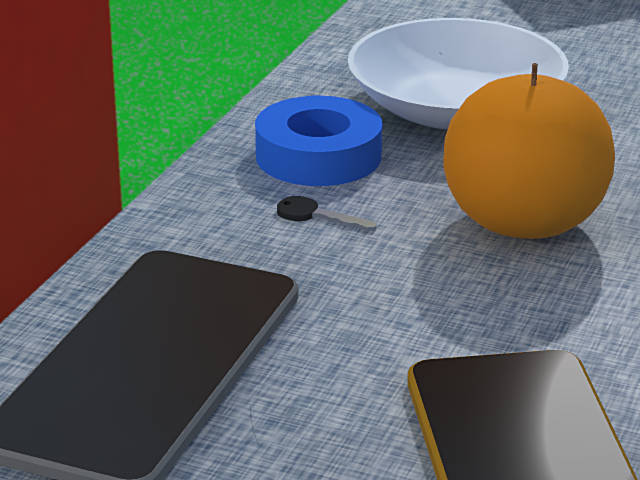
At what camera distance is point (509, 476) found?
0.648 meters

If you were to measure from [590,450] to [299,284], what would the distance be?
174mm

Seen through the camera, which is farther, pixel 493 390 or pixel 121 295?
pixel 121 295

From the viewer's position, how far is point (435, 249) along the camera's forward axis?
809 mm

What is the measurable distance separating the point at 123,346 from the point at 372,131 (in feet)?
0.683

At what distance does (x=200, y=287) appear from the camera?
76.4 centimetres

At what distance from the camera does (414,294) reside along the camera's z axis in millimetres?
775

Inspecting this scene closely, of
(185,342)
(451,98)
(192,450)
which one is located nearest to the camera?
(192,450)

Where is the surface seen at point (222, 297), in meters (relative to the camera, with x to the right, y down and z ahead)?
(-0.042, 0.025, 0.756)

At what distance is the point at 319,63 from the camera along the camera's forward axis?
3.245 ft

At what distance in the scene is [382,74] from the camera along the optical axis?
3.116ft

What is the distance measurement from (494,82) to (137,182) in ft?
6.269

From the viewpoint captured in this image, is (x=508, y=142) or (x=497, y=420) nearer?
(x=497, y=420)

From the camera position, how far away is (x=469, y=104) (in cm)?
79.8

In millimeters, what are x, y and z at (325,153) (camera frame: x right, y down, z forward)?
(3, -42, 853)

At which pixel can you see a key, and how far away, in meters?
(311, 210), 0.834 meters

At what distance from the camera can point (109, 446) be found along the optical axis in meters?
0.664

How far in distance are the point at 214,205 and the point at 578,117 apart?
18.2cm
